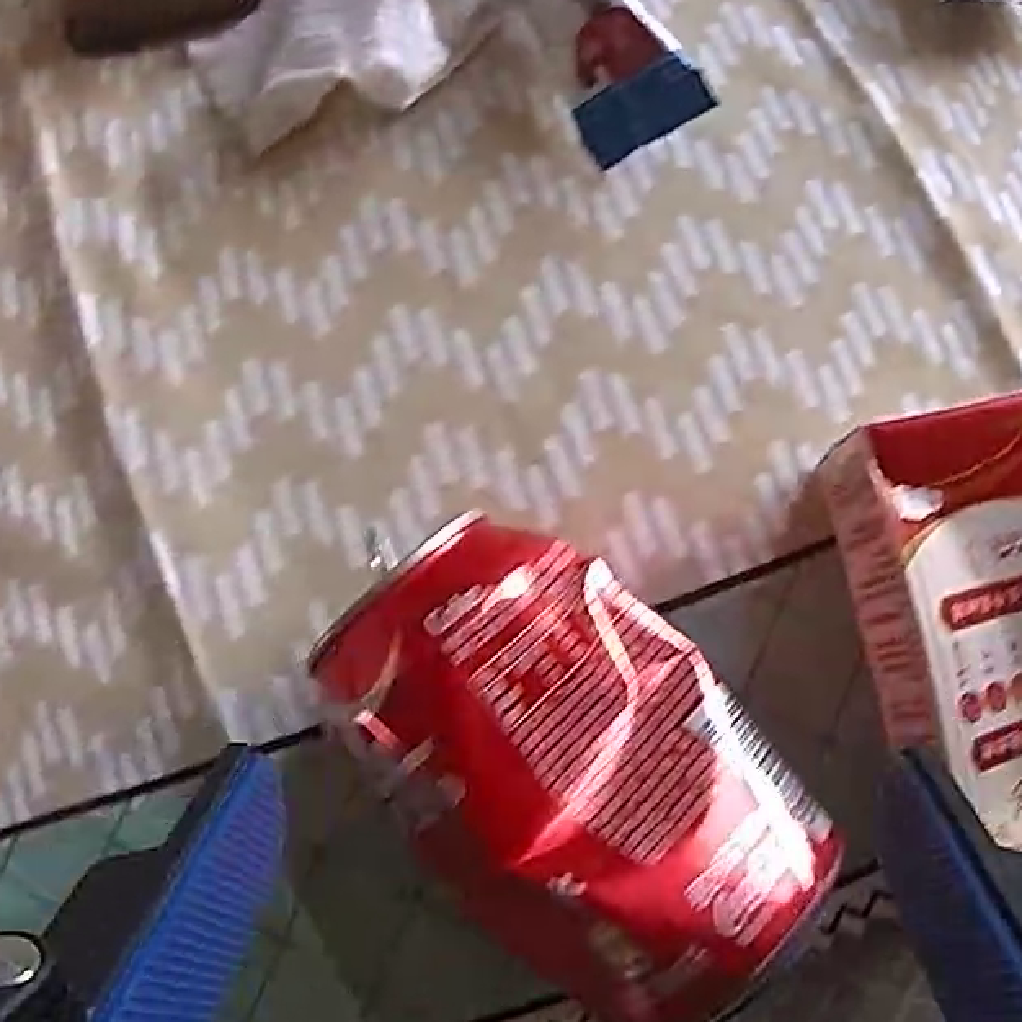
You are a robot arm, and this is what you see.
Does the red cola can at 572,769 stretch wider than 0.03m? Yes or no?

yes

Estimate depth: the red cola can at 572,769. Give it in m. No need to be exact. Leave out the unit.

0.19

